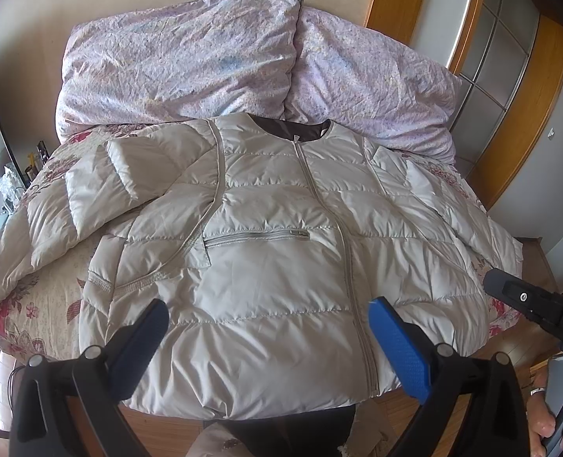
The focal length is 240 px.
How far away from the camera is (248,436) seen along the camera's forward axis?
0.28 m

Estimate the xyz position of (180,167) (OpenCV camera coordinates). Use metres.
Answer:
(-0.161, -0.099, 0.354)

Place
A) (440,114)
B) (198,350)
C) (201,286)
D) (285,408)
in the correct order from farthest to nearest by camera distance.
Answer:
1. (440,114)
2. (201,286)
3. (198,350)
4. (285,408)

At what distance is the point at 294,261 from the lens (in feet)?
0.82

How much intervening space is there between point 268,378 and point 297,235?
160 millimetres

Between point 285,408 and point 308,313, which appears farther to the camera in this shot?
point 308,313

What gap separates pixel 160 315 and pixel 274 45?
1.862 feet

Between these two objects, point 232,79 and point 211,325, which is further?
point 232,79

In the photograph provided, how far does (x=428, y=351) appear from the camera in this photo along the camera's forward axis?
0.07 m

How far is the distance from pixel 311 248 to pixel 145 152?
30.8 cm

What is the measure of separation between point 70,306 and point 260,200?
0.29 meters

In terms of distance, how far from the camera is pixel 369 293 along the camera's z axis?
26.8 cm

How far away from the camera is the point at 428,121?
21.83 inches

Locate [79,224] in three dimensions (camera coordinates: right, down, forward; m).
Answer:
(-0.268, -0.007, 0.237)

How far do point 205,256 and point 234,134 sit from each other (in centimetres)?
27.3

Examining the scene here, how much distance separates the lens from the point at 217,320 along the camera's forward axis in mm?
207

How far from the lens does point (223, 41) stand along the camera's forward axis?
0.41 meters

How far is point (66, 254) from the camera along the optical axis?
0.24 meters

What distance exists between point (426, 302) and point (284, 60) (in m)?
0.56

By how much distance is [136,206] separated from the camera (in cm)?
28.0

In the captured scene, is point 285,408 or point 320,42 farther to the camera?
point 320,42

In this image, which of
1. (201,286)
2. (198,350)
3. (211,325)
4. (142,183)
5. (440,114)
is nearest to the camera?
(198,350)

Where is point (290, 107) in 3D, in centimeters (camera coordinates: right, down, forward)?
(2.5, -29.5, 53.3)
